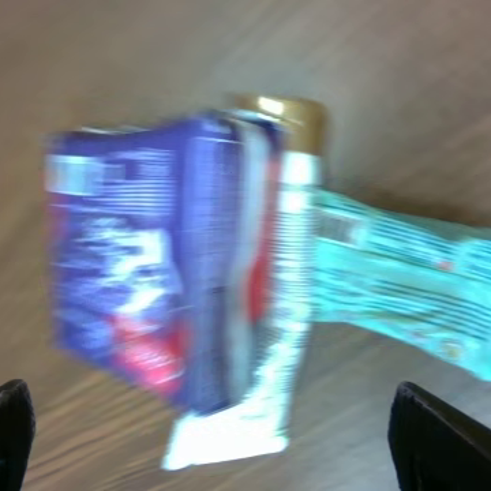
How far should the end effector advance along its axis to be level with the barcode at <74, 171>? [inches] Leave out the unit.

5.5

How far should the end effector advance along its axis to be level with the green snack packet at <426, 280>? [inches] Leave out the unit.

4.9

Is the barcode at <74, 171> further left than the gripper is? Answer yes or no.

yes

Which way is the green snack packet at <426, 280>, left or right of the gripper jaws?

right

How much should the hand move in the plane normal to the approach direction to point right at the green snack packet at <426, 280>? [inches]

right by 4.3, down by 1.5

